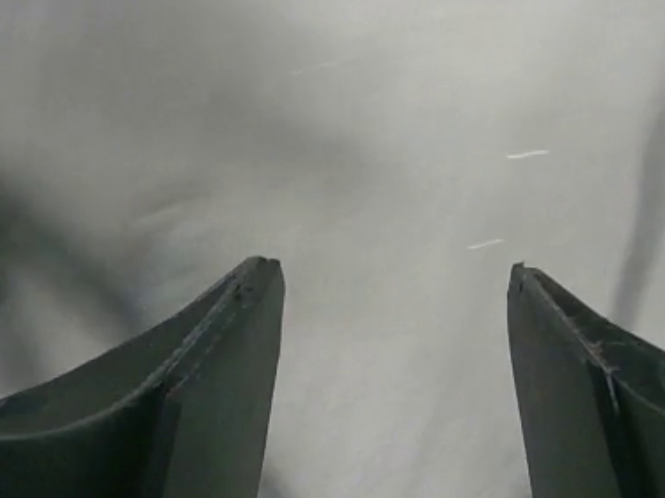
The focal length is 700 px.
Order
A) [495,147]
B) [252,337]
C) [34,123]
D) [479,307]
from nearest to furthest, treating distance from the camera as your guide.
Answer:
[252,337] < [34,123] < [495,147] < [479,307]

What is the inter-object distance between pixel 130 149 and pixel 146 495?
15.4cm

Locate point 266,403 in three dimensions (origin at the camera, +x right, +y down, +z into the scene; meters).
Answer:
(-0.012, 0.030, 0.140)

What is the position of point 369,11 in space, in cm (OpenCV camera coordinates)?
(1.1, -7.3, 20.9)

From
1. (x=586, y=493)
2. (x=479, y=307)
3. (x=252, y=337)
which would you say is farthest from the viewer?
(x=479, y=307)

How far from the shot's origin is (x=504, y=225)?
241 mm

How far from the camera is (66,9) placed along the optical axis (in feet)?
0.65

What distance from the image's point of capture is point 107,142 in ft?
0.70

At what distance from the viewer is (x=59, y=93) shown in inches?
8.10

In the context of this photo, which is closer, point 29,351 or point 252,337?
point 252,337

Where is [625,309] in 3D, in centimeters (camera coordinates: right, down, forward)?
(11.3, 2.4, 26.0)

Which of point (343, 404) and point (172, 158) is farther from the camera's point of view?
point (343, 404)

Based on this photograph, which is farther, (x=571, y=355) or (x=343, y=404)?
(x=343, y=404)

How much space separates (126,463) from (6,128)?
0.539 feet

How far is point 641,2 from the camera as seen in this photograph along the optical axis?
0.22m

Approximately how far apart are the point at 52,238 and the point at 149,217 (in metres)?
0.03

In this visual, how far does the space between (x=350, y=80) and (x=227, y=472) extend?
0.452 feet

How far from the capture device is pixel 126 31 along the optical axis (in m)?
0.20

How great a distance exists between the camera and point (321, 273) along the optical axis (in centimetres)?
23.7

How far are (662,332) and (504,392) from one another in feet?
0.22

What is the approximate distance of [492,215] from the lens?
238mm

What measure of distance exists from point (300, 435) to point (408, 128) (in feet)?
0.38

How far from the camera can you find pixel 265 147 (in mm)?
219
